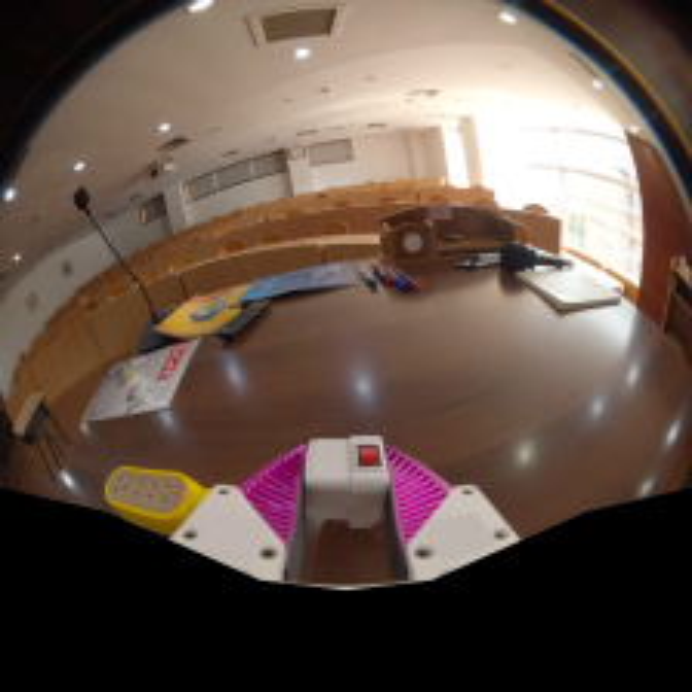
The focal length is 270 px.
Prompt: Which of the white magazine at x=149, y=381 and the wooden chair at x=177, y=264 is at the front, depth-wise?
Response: The white magazine

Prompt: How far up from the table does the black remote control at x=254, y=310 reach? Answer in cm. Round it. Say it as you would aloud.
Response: Two centimetres

